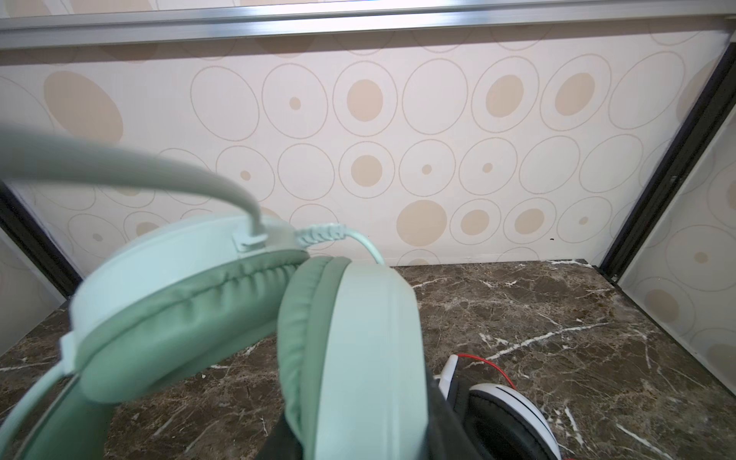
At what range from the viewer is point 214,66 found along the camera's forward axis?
0.384m

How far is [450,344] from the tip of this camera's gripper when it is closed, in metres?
0.376

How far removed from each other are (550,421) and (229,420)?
424 millimetres

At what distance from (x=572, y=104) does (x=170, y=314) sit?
1.847 ft

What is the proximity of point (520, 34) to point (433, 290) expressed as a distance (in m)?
0.414

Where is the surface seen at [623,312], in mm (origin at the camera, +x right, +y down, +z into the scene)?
(460, 143, 462)

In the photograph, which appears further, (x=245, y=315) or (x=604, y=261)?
(x=604, y=261)

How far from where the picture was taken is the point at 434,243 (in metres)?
0.561

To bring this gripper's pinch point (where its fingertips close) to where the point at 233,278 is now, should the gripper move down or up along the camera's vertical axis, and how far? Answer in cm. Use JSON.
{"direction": "up", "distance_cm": 3.3}

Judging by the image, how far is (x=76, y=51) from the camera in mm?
368

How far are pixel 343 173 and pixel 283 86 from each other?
161 mm

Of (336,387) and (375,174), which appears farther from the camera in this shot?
(375,174)

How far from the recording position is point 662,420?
0.329 meters

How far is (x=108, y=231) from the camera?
52.5 cm

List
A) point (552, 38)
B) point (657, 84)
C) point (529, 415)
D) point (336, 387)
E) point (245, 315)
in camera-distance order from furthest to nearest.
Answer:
point (657, 84) > point (552, 38) > point (529, 415) > point (245, 315) > point (336, 387)

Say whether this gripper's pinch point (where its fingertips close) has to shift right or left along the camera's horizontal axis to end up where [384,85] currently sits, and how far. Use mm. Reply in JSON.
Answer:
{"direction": "right", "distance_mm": 27}

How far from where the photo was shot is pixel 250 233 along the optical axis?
97 mm

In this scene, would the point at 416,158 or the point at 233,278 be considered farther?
the point at 416,158

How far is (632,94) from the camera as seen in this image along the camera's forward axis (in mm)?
413

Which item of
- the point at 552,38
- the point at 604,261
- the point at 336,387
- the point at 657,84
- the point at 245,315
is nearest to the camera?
the point at 336,387

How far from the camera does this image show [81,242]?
535 mm

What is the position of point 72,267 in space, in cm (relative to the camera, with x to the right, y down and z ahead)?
(-64.5, 8.2, 56.2)

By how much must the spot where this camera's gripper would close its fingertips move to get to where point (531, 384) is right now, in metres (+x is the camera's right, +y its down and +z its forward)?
(0.235, 0.160, 0.274)

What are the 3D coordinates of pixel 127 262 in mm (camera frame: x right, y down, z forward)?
(-80, 11, 85)

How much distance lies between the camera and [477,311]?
1.552ft

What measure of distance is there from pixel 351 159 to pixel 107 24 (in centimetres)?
35.6

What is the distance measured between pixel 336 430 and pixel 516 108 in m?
0.498
